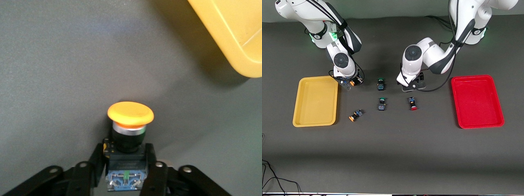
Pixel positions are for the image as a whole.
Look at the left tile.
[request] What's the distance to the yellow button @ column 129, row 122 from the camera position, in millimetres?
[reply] The camera is 121 millimeters from the yellow button @ column 129, row 122.
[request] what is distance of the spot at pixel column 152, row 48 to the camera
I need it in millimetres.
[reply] Approximately 143 millimeters.
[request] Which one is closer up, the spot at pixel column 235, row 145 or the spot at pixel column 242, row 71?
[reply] The nearer one is the spot at pixel column 242, row 71.
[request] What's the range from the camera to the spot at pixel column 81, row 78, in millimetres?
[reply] Roughly 139 millimeters.
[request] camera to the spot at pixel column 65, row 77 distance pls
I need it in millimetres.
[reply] 137 millimeters or so.
